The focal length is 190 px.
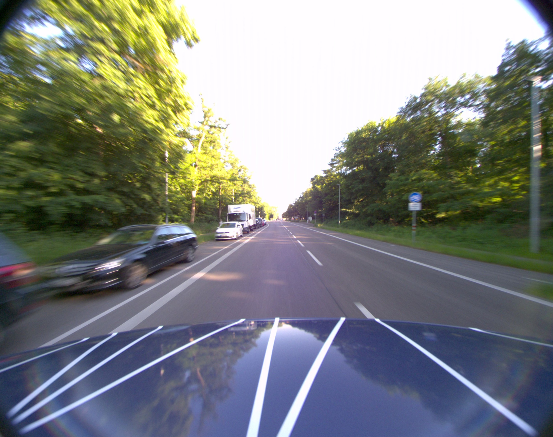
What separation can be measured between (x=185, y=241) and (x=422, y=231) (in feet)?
65.5

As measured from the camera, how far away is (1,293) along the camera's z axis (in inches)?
86.8

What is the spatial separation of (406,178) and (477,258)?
14739 millimetres

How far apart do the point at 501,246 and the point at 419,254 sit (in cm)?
515

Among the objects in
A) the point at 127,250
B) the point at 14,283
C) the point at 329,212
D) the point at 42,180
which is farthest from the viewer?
the point at 329,212

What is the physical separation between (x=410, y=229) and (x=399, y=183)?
5.40m

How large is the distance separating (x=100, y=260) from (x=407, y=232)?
2216cm

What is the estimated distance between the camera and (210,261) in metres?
7.96

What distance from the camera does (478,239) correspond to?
40.2 ft

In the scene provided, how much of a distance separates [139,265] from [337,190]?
4405 centimetres

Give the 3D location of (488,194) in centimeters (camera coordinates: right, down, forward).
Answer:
(1602, -196, 1473)

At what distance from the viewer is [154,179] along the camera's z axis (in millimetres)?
14694

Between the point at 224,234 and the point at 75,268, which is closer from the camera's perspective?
the point at 75,268

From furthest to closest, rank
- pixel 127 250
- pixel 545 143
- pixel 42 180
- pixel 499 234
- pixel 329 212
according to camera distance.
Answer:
pixel 329 212 > pixel 545 143 > pixel 499 234 > pixel 42 180 > pixel 127 250

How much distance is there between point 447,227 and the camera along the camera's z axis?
14950 millimetres

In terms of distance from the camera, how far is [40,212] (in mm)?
9172

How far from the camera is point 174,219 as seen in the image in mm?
19913

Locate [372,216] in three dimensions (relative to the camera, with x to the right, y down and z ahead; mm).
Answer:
(14349, -691, 29283)

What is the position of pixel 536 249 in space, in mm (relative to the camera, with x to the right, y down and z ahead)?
(12341, 1374, 9271)

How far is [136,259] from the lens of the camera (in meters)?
4.72

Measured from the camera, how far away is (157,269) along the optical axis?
535 centimetres

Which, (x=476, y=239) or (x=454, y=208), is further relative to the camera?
(x=454, y=208)

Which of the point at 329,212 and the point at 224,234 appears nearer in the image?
the point at 224,234
